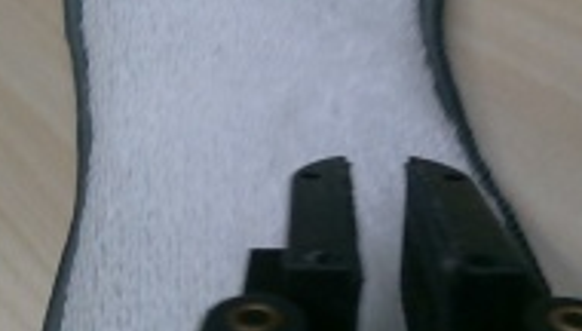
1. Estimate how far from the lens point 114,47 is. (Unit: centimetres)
16.7 centimetres.
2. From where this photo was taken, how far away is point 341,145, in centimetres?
13.3 centimetres.
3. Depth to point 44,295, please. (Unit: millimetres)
150 millimetres.
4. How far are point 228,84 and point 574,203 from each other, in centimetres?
8.0 centimetres.
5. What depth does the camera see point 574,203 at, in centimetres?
13.7 centimetres.
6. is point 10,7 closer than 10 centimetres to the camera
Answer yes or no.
No.
